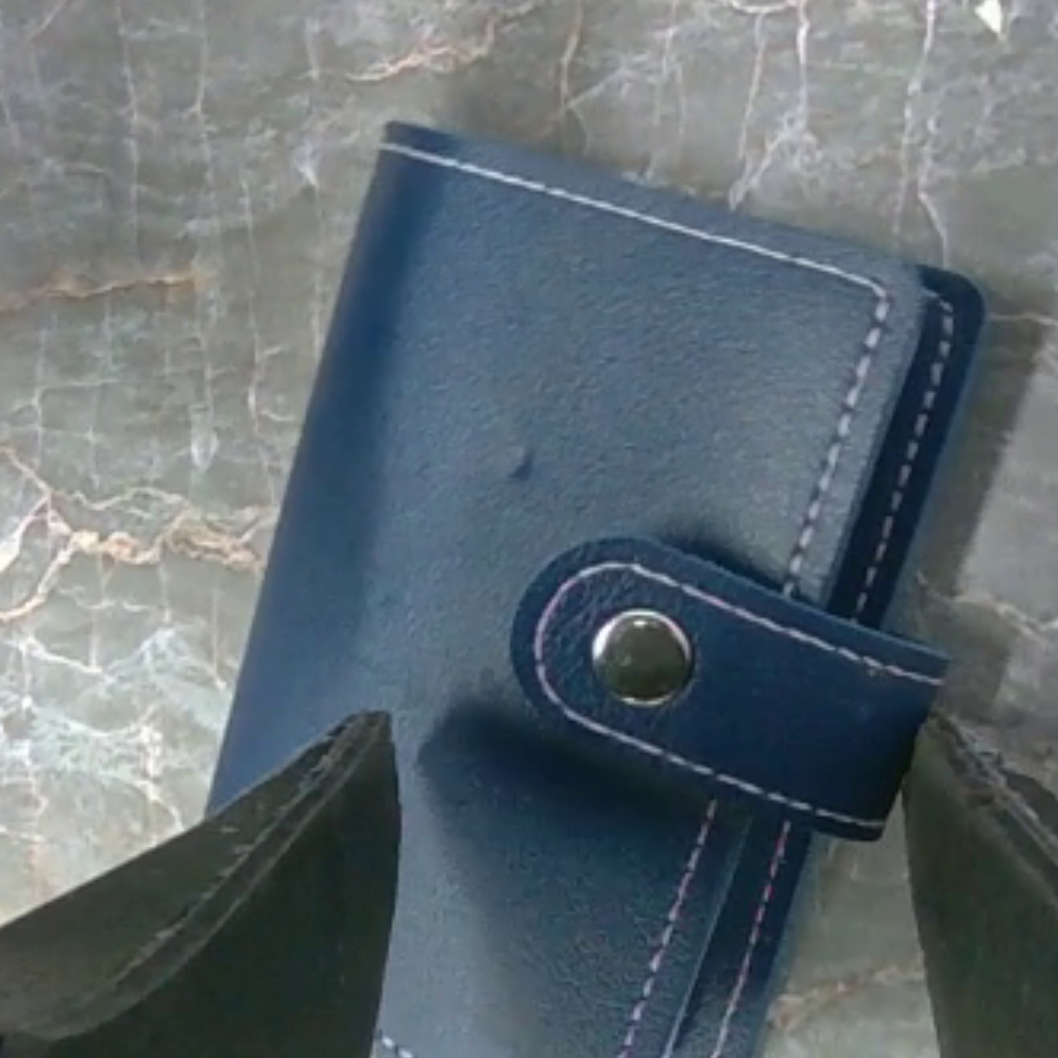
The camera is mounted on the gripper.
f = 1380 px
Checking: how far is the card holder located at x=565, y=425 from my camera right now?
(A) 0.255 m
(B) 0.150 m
B
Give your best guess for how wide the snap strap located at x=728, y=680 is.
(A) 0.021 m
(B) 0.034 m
A
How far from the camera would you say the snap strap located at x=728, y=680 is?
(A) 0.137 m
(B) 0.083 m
A
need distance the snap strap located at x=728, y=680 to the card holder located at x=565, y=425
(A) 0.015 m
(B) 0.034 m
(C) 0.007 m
B
